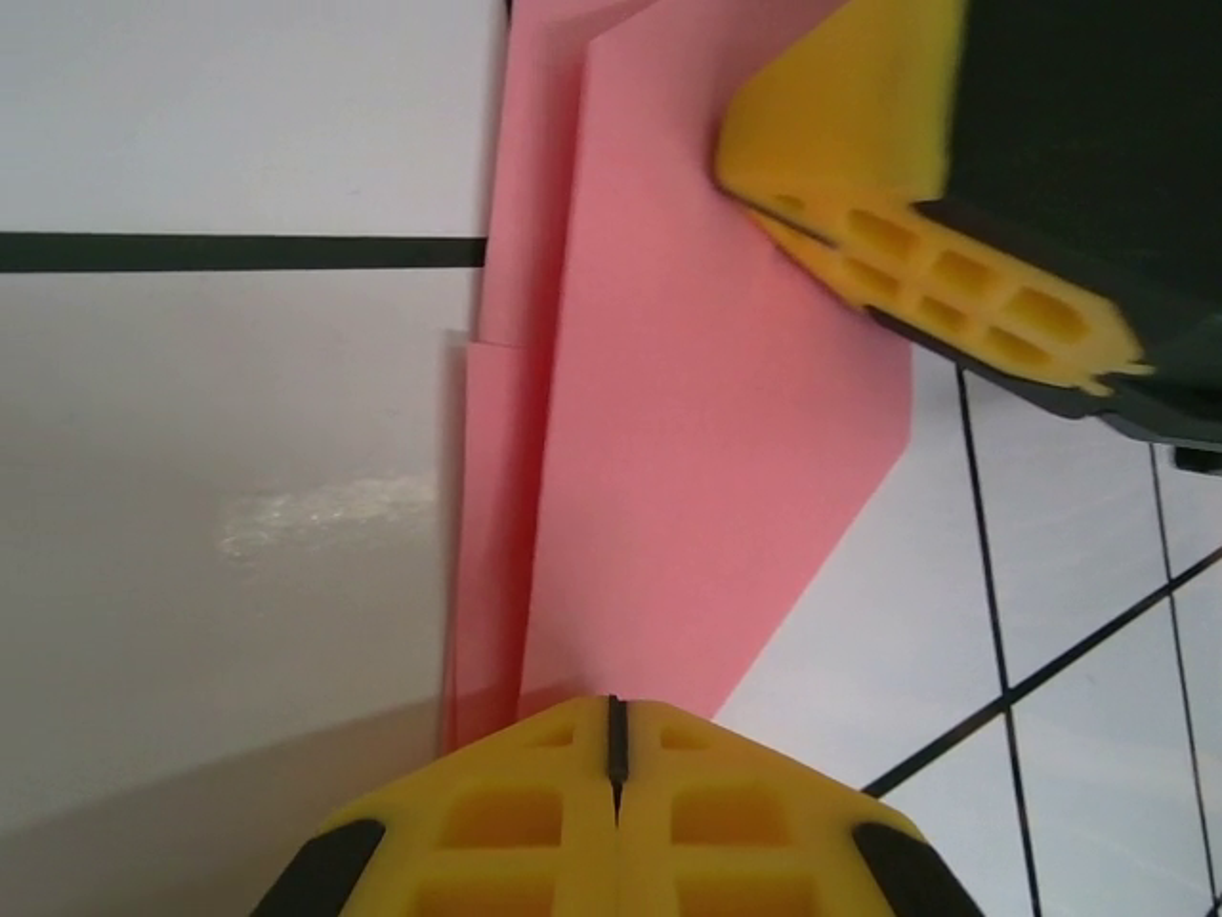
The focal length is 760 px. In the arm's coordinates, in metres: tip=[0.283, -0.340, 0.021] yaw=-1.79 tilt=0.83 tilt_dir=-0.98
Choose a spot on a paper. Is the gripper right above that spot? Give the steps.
Paper: at (728, 421)
Going straight down, the gripper lands at: (566, 720)
Offset right in the image ≈ 0.029 m
Offset up in the image ≈ 0.044 m
Image right, in the arm's axes = (cos(yaw), sin(yaw)) = (cos(-1.79), sin(-1.79)) = (-0.217, -0.976)
Image up, in the arm's axes = (-sin(yaw), cos(yaw)) = (0.976, -0.217)
Move = offset right * image right + offset up * image up = 0.029 * (-0.217, -0.976) + 0.044 * (0.976, -0.217) = (0.037, -0.038) m
Target = tip + move = (0.283, -0.340) + (0.037, -0.038) = (0.320, -0.378) m
Length of the move = sqrt(0.037^2 + (-0.038)^2) = 0.053 m
Lined up (within 0.02 m)? 0.053 >= 0.02, so no
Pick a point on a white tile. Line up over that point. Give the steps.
White tile: at (163, 115)
Going straight down, the gripper lands at: (566, 720)
Offset right in the image ≈ -0.052 m
Offset up in the image ≈ 0.069 m
Image right, in the arm's axes = (cos(yaw), sin(yaw)) = (cos(-1.79), sin(-1.79)) = (-0.217, -0.976)
Image up, in the arm's axes = (-sin(yaw), cos(yaw)) = (0.976, -0.217)
Move = offset right * image right + offset up * image up = -0.052 * (-0.217, -0.976) + 0.069 * (0.976, -0.217) = (0.079, 0.036) m
Target = tip + move = (0.283, -0.340) + (0.079, 0.036) = (0.362, -0.304) m
Length of the move = sqrt(0.079^2 + 0.036^2) = 0.087 m
Lined up to begin with (within 0.02 m)? 0.087 >= 0.02, so no
